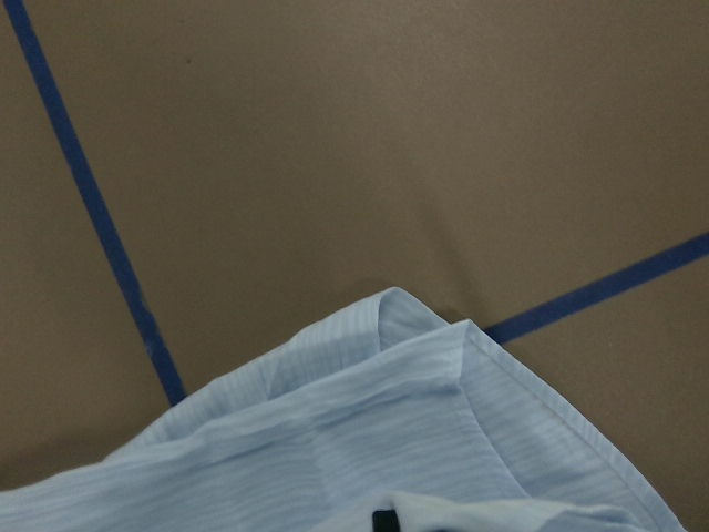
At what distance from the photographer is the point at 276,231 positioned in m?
0.25

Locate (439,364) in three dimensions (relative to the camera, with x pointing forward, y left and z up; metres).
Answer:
(0.235, -0.038, -0.046)

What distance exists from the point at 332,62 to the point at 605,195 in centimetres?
14.4

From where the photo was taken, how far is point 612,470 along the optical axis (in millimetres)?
232

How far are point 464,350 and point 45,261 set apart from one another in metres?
0.21

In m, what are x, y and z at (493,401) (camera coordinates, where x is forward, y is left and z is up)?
(0.236, -0.063, -0.063)

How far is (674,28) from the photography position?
0.791 ft

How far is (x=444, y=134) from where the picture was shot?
245 mm

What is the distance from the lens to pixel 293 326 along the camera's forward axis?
241 mm

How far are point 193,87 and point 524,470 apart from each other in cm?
24.5

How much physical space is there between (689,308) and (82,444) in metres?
0.29

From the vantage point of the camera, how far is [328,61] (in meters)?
0.25

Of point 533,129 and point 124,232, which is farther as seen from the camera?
point 124,232

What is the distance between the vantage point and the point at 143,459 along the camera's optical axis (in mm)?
239

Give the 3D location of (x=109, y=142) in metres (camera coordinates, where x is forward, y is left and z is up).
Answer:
(0.261, 0.126, 0.062)

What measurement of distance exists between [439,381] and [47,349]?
19.4 cm

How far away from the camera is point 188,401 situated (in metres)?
0.24

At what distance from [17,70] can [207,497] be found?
9.40 inches

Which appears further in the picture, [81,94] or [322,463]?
[81,94]

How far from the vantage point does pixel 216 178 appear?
255mm
